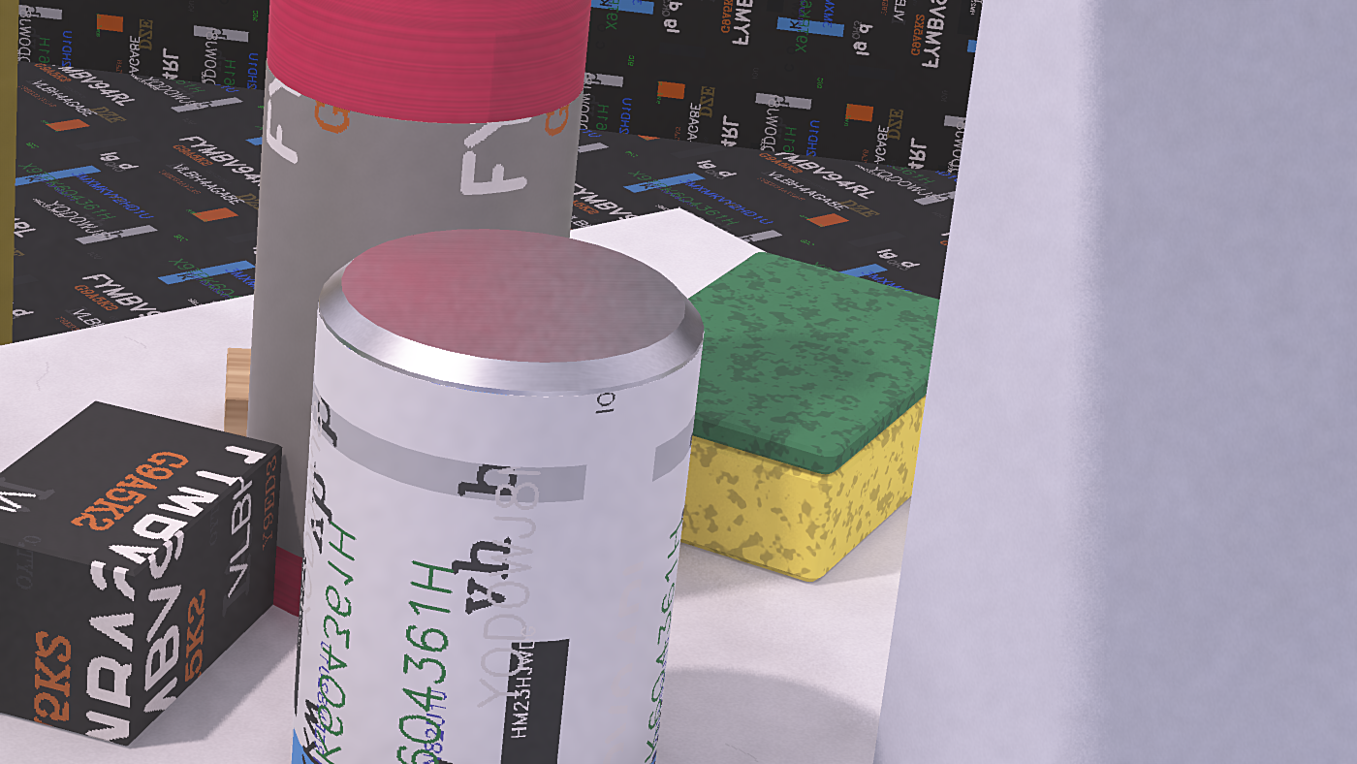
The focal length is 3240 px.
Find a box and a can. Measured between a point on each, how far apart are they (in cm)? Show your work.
Box: at (129, 565), depth ≈ 65.0 cm
Can: at (492, 503), depth ≈ 59.6 cm
Difference across the image ≈ 7.7 cm
Depth difference = 65.0 − 59.6 = 5.4 cm
Straight-line distance = √(difference across the image² + depth difference²) = √(7.7² + 5.4²) = 9.4 cm
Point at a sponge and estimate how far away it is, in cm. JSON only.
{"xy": [804, 412], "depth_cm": 76.8}
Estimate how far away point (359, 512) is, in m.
0.608
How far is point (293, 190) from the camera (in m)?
0.688
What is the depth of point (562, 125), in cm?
69.1
